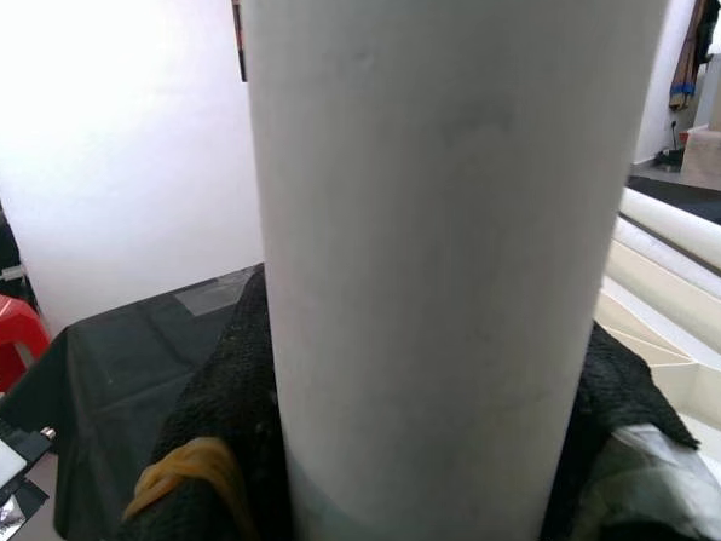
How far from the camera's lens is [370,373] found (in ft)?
0.180

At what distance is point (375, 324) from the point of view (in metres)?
0.055

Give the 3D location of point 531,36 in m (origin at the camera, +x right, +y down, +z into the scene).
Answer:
(0.016, -0.022, 0.045)

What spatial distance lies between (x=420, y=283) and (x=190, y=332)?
430 millimetres

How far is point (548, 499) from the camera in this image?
0.063 meters

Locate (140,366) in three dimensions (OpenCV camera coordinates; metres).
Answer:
(-0.180, 0.078, 0.401)

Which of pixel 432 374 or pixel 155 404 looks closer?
pixel 432 374

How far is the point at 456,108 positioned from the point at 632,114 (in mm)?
20

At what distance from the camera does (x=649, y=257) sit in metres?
0.437

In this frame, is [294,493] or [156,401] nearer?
[294,493]

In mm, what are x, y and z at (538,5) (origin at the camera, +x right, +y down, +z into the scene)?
(16, -24, 44)

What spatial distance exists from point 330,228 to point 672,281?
1.409 feet

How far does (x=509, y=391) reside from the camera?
5.7 cm

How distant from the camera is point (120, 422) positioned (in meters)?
0.341

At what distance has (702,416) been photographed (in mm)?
297

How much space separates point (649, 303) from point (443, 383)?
0.416 meters

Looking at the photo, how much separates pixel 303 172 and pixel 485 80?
0.79 inches

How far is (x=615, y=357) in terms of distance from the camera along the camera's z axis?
7.1cm

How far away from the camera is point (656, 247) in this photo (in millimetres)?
447

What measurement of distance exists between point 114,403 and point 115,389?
0.057 feet

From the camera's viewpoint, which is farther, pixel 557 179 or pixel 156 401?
pixel 156 401
